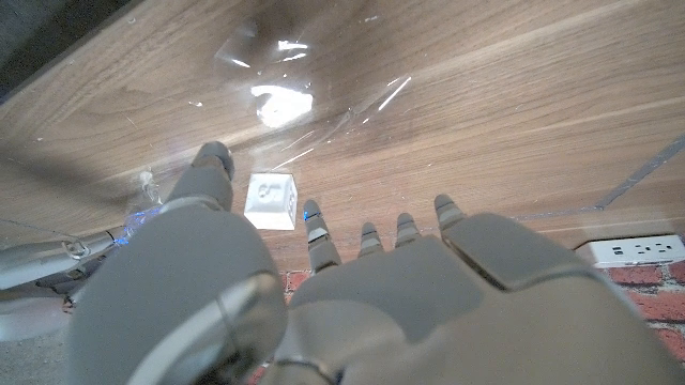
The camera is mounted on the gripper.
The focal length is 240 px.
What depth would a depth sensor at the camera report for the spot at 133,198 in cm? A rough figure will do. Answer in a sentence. I'd estimate 38cm.
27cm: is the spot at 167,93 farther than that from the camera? Nope
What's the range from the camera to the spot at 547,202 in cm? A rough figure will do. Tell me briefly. 37cm from the camera.
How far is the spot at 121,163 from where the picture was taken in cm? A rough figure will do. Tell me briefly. Somewhere near 30cm.
